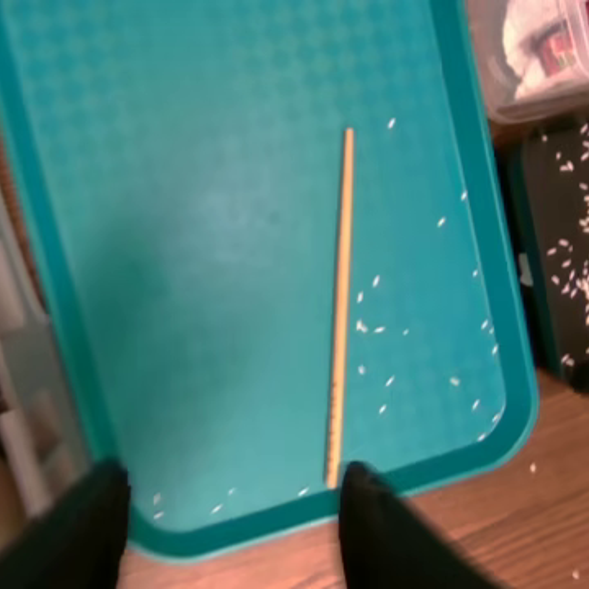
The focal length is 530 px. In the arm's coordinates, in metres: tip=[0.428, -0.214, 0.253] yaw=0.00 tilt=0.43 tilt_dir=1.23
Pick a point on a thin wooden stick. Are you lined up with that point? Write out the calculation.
Thin wooden stick: pixel (336, 427)
Where the gripper would land: (173, 328)
Offset right in the image: about 0.112 m
Offset up in the image: about -0.069 m
Image right, in the arm's axes = (cos(yaw), sin(yaw)) = (cos(0.00), sin(0.00)) = (1.000, 0.000)
Image up, in the arm's axes = (-sin(yaw), cos(yaw)) = (0.000, 1.000)
Move = offset right * image right + offset up * image up = 0.112 * (1.000, 0.000) + (-0.069) * (0.000, 1.000) = (0.112, -0.069) m
Goal = tip + move = (0.428, -0.214) + (0.112, -0.069) = (0.540, -0.283) m
Distance to move = sqrt(0.112^2 + (-0.069)^2) = 0.132 m
Lined up (within 0.02 m)? 0.132 >= 0.02, so no
